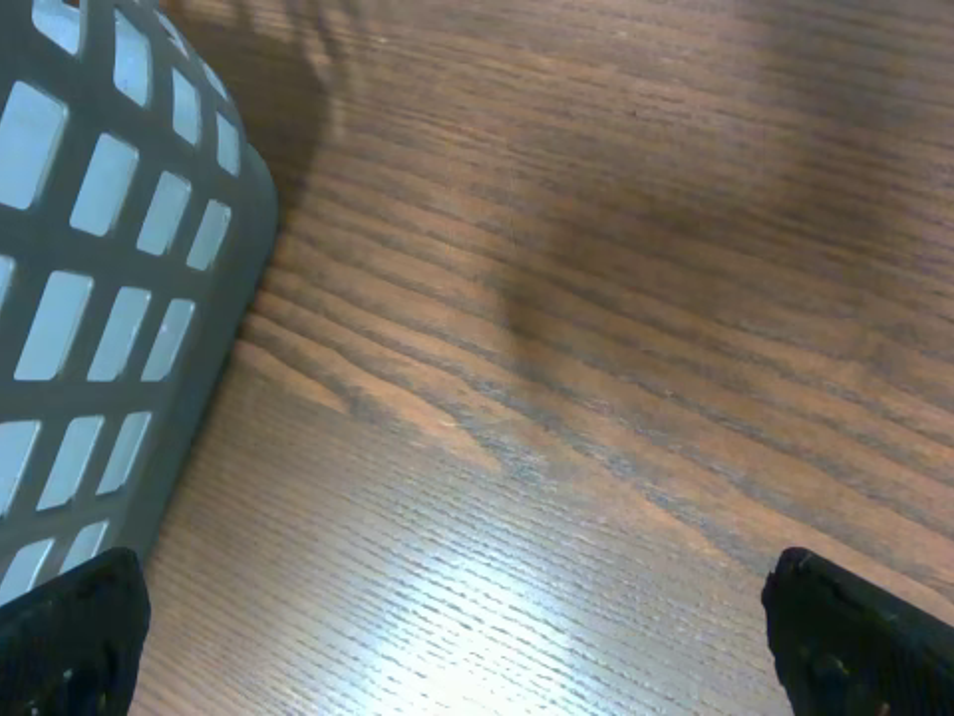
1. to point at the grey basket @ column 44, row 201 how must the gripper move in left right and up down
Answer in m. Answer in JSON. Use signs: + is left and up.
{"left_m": 0.077, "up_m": 0.045}
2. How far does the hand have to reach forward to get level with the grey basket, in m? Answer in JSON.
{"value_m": 0.053}
